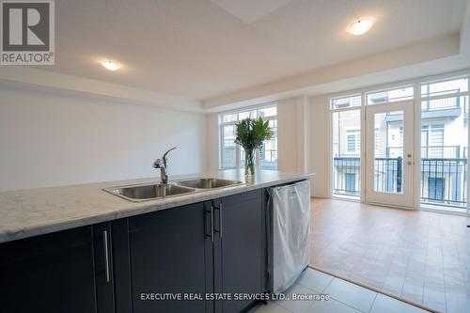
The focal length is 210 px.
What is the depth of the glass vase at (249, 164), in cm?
214.1
